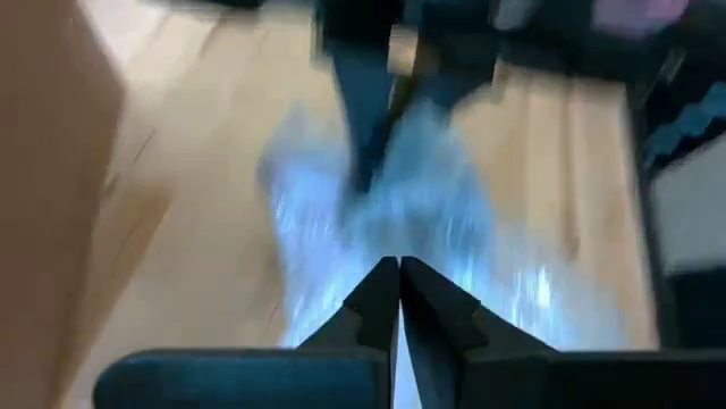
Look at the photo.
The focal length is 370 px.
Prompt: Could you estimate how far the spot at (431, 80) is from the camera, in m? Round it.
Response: 0.16 m

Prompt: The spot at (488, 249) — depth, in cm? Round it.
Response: 30 cm

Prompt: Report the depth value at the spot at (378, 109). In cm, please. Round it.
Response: 17 cm

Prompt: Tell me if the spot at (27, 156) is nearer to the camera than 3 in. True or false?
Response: false

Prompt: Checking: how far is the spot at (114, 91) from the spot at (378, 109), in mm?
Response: 242 mm

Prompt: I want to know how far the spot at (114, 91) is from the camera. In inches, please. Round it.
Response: 11 in

